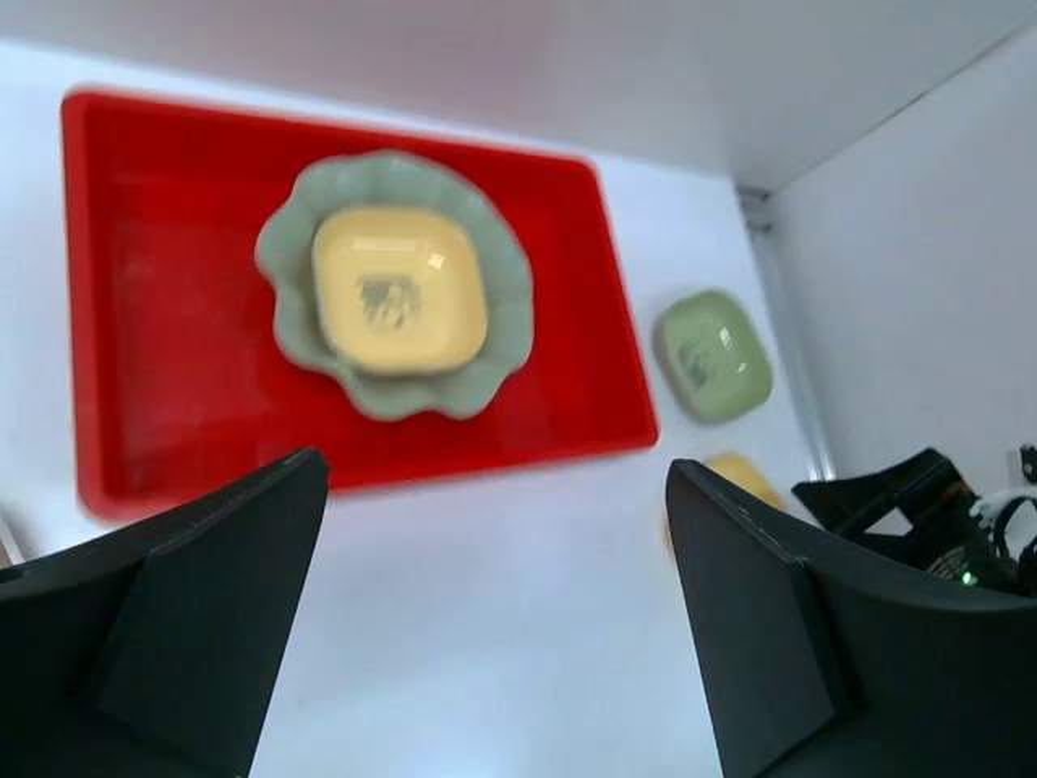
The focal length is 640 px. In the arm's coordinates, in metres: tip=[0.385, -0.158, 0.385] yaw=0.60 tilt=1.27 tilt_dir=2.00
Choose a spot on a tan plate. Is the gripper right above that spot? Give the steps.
Tan plate: pixel (401, 303)
Where the gripper would land: (263, 570)
Offset right in the image ≈ 0.073 m
Offset up in the image ≈ 0.215 m
Image right, in the arm's axes = (cos(yaw), sin(yaw)) = (cos(0.60), sin(0.60)) = (0.825, 0.565)
Image up, in the arm's axes = (-sin(yaw), cos(yaw)) = (-0.565, 0.825)
Move = offset right × image right + offset up × image up = 0.073 × (0.825, 0.565) + 0.215 × (-0.565, 0.825) = (-0.061, 0.219) m
New position = tip + move = (0.385, -0.158) + (-0.061, 0.219) = (0.324, 0.061) m
Distance to move = √((-0.061)² + 0.219²) = 0.227 m
Lined up (within 0.02 m)? 0.227 ≥ 0.02, so no
